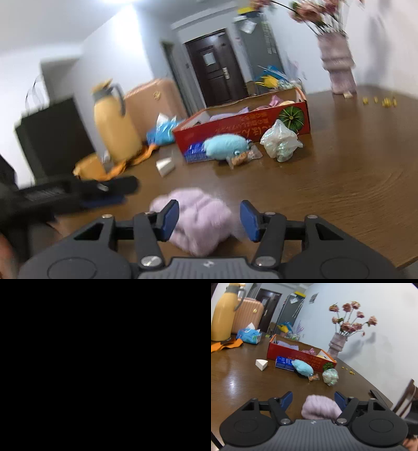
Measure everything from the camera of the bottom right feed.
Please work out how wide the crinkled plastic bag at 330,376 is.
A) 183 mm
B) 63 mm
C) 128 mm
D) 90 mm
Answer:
B)
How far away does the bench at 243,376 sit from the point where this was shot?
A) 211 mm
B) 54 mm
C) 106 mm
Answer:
A)
